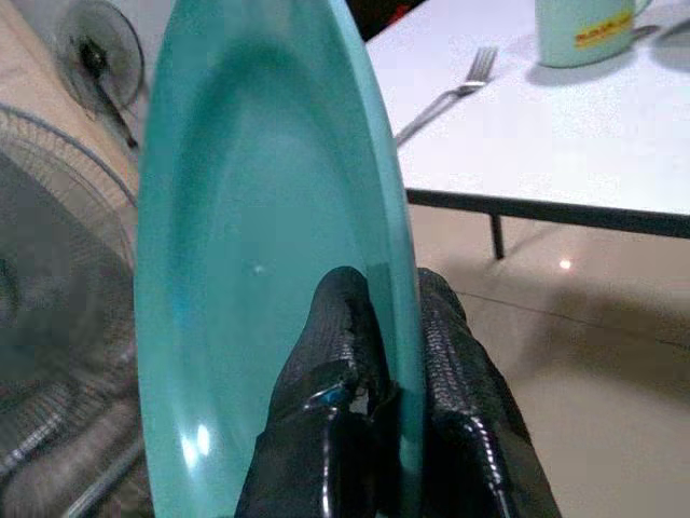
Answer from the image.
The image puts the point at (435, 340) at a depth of 2.7 inches.
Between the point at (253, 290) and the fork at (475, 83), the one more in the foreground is the point at (253, 290).
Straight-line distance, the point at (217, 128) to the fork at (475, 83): 13.3 inches.
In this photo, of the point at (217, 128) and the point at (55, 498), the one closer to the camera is the point at (217, 128).
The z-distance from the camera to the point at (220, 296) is 7.2 inches.
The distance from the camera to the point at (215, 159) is 6.7 inches.
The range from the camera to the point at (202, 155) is 6.8 inches.
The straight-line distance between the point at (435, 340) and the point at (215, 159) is 5.1 inches.
